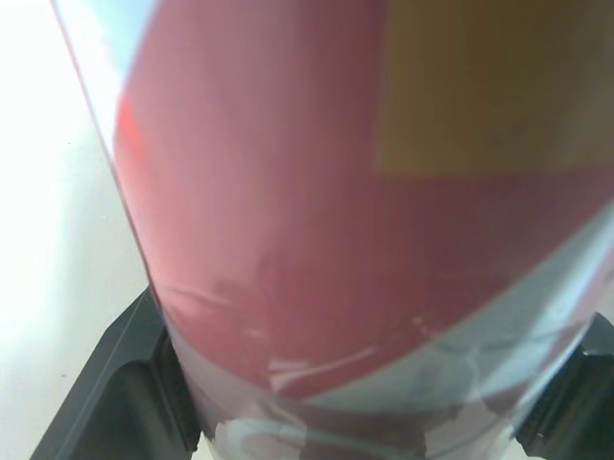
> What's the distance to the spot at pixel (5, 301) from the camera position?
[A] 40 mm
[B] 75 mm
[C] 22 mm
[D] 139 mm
[D] 139 mm
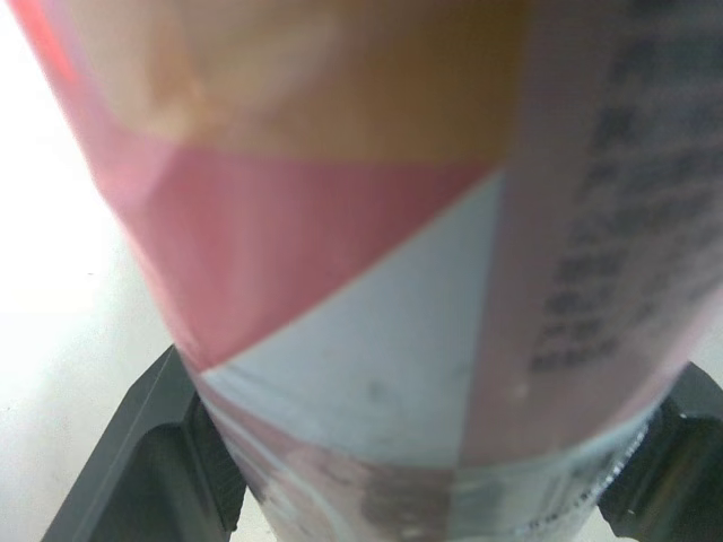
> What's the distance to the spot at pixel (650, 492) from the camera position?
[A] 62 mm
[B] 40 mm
[A] 62 mm
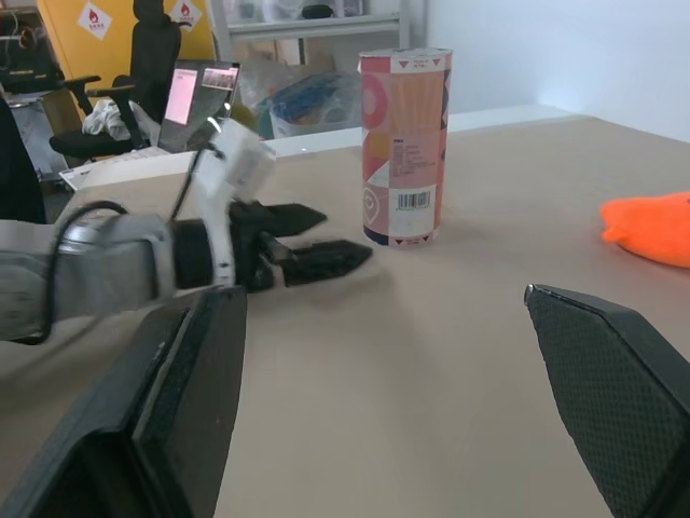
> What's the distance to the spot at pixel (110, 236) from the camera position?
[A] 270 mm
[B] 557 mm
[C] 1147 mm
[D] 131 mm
[A] 270 mm
